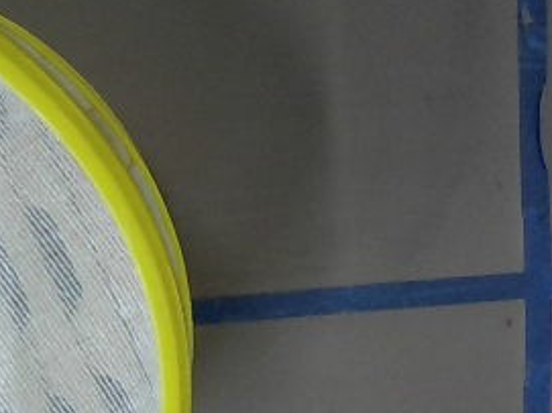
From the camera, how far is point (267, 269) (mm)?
336 millimetres.

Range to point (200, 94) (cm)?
32.5 centimetres.

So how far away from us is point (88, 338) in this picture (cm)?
23.8 centimetres.

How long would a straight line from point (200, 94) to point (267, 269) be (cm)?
6.6 centimetres.

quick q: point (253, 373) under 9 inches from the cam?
Nope.

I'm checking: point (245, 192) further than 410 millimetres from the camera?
Nope.

